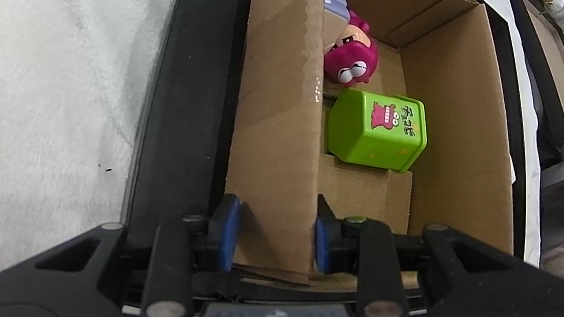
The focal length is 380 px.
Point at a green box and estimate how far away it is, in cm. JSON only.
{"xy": [372, 129], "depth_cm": 21.7}
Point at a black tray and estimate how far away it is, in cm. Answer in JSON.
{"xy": [178, 172], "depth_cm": 20.1}
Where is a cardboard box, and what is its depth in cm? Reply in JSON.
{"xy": [430, 25], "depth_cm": 27.6}
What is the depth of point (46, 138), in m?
0.170
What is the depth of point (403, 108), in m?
0.232
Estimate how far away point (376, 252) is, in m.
0.084
